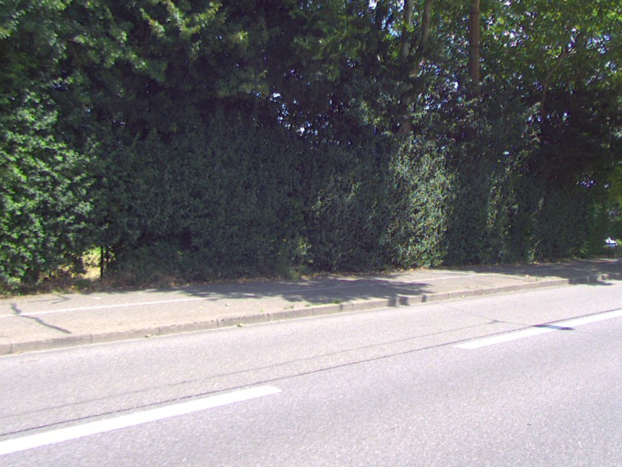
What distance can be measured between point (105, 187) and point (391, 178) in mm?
8446

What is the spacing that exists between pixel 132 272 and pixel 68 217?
6.46 ft

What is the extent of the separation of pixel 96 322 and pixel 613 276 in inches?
641

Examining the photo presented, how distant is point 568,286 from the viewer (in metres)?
16.0

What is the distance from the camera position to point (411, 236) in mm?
17662

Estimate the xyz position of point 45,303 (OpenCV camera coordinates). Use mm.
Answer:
(-4354, 1098, 9757)

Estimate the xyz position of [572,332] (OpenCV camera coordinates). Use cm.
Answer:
(376, 137, 884)

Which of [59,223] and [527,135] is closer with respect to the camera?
[59,223]

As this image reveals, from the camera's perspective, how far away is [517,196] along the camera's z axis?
71.9 feet

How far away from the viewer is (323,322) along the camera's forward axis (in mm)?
9749

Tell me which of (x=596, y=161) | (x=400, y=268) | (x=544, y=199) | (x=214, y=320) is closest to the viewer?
(x=214, y=320)

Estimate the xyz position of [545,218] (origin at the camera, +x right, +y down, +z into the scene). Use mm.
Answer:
(8840, -549, 23118)

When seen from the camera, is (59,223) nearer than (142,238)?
Yes

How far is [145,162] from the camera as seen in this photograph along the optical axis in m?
12.3

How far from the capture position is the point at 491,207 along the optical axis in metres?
20.1

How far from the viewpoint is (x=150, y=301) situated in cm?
1039

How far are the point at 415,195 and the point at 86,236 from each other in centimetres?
972

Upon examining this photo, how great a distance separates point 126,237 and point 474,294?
25.4 ft

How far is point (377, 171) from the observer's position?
1691 cm

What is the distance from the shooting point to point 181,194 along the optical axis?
1275cm

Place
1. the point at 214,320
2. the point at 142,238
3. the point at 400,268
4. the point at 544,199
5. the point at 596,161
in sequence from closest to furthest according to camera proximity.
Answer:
1. the point at 214,320
2. the point at 142,238
3. the point at 400,268
4. the point at 544,199
5. the point at 596,161

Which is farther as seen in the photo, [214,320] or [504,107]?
[504,107]

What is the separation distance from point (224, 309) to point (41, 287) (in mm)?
3757
